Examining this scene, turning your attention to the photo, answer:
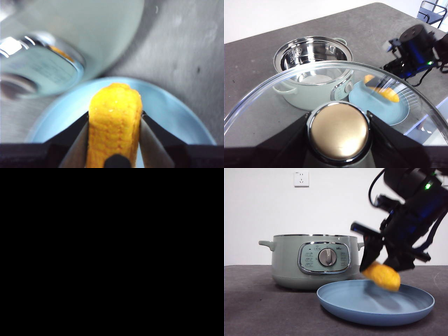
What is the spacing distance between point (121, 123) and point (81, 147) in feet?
0.086

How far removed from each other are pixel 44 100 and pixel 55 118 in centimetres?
5.2

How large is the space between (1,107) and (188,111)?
0.272 m

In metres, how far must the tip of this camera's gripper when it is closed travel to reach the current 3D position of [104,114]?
0.037

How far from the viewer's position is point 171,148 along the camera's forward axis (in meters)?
0.079

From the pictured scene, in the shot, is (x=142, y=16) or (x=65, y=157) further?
(x=142, y=16)

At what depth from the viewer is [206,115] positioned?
6.15 inches

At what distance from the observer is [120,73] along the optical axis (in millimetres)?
204

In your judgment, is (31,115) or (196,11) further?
(31,115)

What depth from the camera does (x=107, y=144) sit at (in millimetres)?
95

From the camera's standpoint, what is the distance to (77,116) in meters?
0.192

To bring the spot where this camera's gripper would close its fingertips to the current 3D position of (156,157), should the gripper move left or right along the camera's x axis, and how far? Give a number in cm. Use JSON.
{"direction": "right", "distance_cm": 2.2}

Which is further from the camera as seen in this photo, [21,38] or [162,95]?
[162,95]

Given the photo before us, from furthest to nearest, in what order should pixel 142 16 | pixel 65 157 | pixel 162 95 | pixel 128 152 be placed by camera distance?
pixel 142 16 → pixel 162 95 → pixel 128 152 → pixel 65 157

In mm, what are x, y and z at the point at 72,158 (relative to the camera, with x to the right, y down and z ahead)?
(-21, 37, 77)

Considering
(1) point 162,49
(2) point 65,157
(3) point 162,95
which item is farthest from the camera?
(1) point 162,49

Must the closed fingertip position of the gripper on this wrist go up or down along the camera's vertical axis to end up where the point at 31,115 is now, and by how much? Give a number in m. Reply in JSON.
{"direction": "down", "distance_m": 0.020}

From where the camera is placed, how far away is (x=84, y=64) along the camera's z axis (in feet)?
0.497

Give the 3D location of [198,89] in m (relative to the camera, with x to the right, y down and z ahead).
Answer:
(0.088, 0.007, 0.166)

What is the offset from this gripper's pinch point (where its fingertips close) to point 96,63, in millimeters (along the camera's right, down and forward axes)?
(-19, -47, 29)

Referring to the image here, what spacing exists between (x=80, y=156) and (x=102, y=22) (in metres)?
0.106

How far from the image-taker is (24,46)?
0.111 metres

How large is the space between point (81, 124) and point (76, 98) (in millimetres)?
101

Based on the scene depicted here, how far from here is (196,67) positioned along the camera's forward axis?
17.5 centimetres

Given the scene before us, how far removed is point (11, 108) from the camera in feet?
0.813

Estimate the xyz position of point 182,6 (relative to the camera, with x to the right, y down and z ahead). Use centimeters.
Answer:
(8.9, -10.2, 20.8)

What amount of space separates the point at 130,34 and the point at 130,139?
0.121 m
